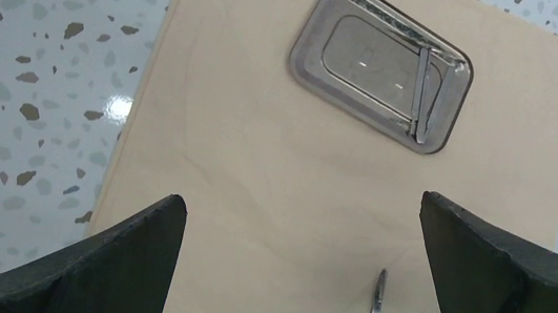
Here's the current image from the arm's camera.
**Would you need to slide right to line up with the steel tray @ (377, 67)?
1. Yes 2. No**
1

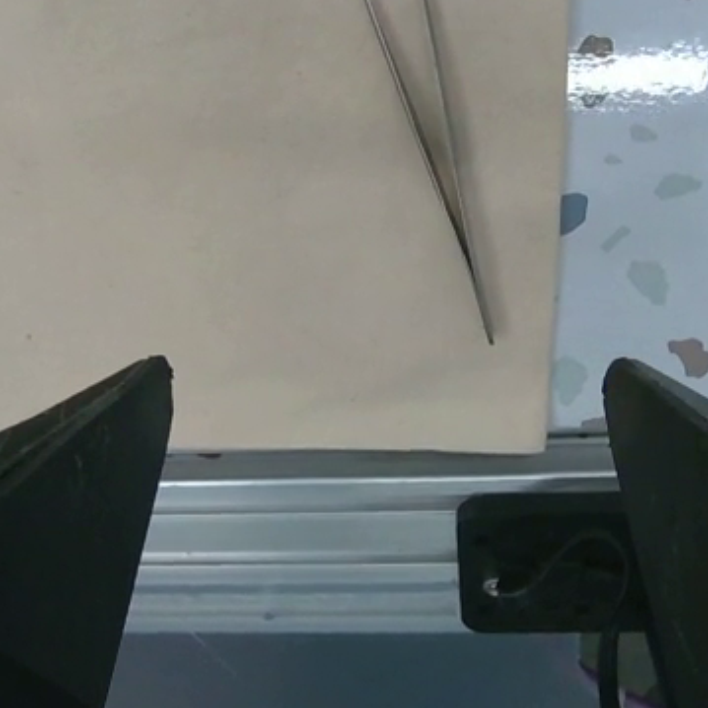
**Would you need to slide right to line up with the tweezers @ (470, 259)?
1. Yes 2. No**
1

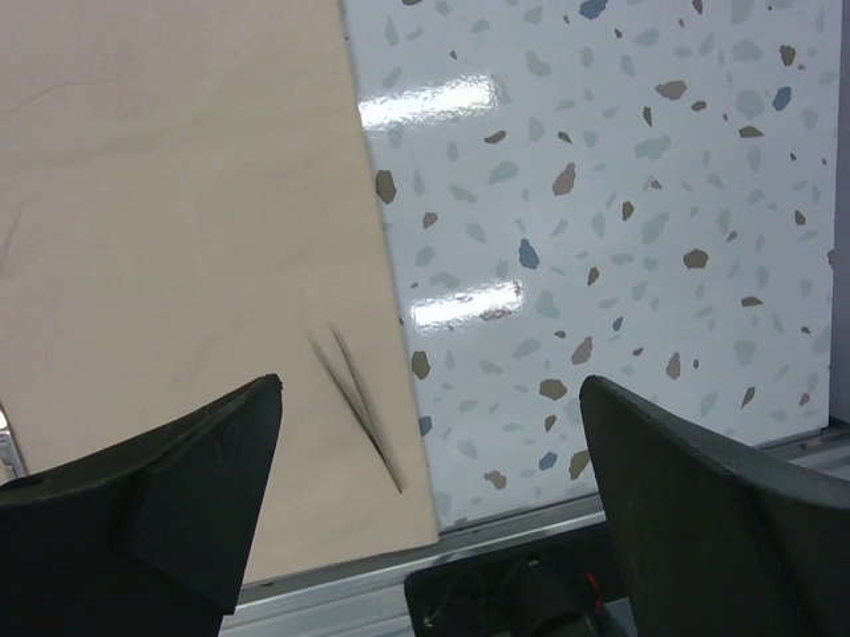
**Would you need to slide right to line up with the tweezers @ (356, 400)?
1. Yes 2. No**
2

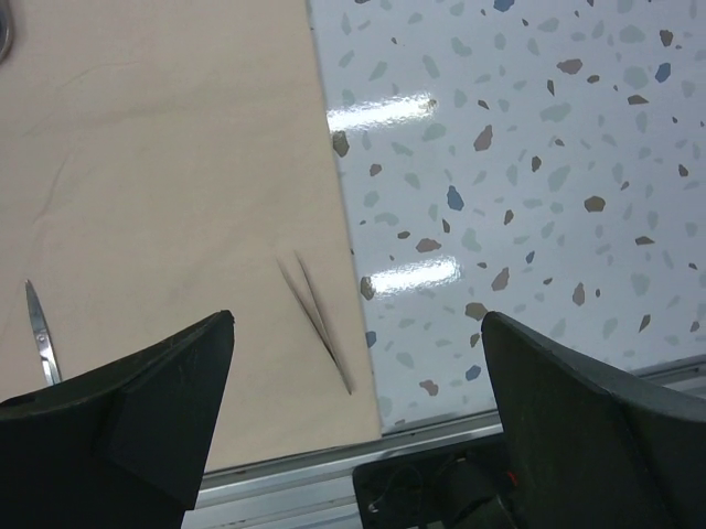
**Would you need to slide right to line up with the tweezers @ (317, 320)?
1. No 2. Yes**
1

